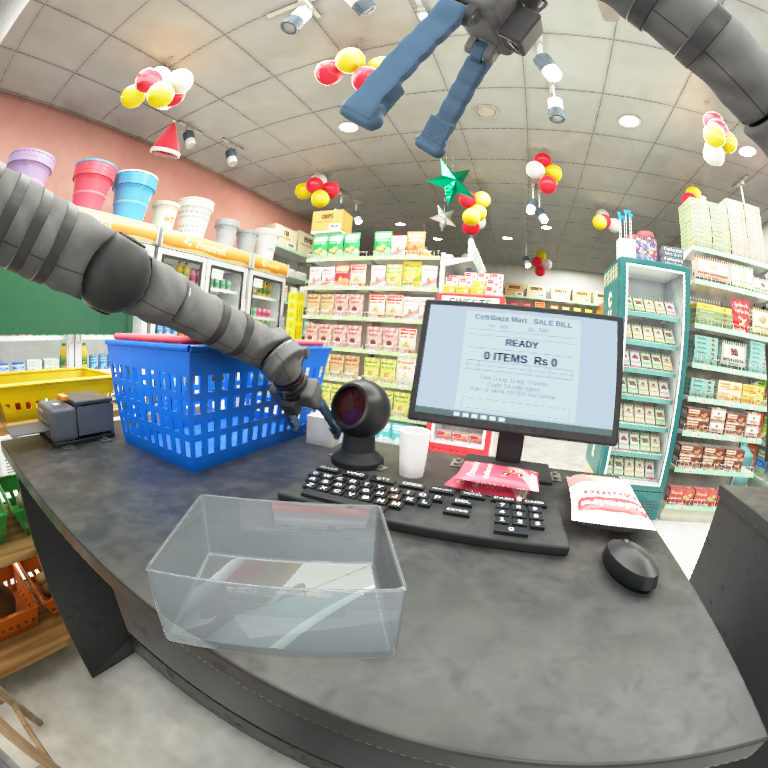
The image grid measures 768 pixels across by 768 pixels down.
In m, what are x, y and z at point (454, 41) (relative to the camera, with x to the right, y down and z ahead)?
(0.455, -2.212, 1.591)

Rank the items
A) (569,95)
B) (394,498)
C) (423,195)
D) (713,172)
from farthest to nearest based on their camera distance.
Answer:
1. (423,195)
2. (713,172)
3. (569,95)
4. (394,498)

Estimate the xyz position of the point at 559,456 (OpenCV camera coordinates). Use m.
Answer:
(1.932, 0.798, 3.653)

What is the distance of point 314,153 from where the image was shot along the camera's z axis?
3385mm

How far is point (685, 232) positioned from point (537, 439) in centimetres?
312.3

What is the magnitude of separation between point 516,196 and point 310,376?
4.354 metres

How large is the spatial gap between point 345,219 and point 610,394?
323.1 centimetres

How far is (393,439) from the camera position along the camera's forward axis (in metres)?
3.240

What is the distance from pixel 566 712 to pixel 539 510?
34.6 centimetres

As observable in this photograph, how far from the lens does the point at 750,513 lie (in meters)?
0.459

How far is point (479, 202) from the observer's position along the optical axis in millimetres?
3706

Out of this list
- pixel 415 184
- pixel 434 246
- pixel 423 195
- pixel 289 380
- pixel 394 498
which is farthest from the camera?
pixel 434 246

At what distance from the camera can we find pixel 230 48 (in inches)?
63.45

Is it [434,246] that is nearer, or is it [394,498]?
[394,498]

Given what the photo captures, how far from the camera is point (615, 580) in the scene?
337 millimetres

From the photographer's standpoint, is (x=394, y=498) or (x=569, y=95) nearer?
(x=394, y=498)

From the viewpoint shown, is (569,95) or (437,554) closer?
(437,554)

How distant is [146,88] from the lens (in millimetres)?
1500

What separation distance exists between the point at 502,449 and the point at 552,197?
14.249 feet

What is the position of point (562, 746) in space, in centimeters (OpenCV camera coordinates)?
(12.3, 24.9, 13.9)

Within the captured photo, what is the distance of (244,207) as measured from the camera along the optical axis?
4.369 m

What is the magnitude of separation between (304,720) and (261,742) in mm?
828

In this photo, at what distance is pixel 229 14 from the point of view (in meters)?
1.273
